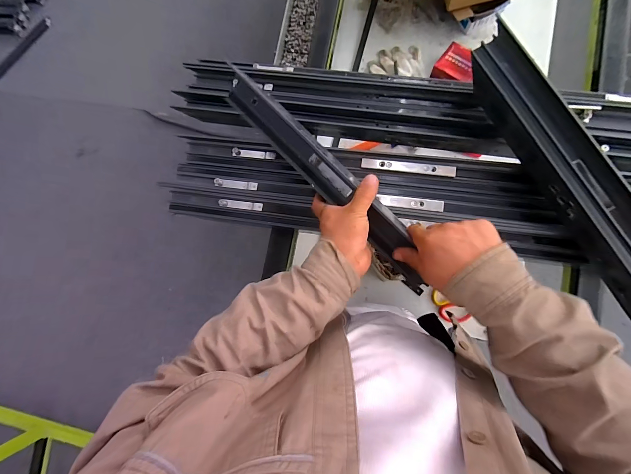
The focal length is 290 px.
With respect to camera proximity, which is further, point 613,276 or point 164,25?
point 164,25

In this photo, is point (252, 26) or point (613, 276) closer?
point (613, 276)

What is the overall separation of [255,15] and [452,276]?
2493mm

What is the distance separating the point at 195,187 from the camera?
0.56 meters

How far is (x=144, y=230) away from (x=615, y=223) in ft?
7.67

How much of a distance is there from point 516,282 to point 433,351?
13.6cm

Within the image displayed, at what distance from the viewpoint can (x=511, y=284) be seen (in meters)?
0.28

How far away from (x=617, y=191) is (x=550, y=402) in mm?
319

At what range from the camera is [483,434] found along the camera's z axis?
0.24m

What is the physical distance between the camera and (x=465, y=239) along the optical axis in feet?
1.04

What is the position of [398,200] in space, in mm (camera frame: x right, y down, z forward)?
(145, -64, 498)

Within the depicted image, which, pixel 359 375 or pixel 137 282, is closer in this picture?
pixel 359 375

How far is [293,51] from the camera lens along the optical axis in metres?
0.73

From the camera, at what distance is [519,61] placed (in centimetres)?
43.1

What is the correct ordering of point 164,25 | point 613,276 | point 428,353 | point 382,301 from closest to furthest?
point 428,353 < point 613,276 < point 382,301 < point 164,25

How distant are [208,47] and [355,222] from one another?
2.39 m

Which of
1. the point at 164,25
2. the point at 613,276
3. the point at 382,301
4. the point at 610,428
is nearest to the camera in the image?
the point at 610,428

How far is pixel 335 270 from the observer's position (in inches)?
13.45

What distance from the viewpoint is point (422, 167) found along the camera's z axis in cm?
50.6

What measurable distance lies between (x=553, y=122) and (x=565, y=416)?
1.271 feet

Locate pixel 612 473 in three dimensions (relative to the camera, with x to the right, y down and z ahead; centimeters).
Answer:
(23.6, 18.7, 22.7)

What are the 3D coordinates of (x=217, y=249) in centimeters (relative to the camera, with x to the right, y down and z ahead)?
(-52.2, 6.5, 152.6)

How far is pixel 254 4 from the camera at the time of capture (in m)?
2.06
